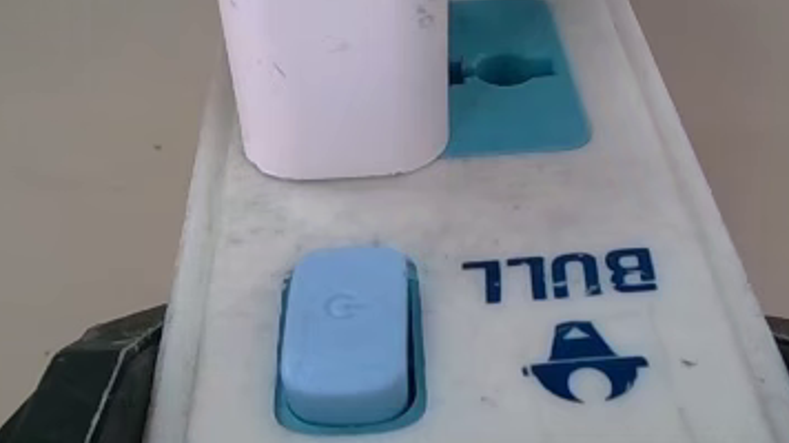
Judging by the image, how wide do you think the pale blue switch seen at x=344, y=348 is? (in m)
0.011 metres
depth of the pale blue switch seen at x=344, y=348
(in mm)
75 millimetres
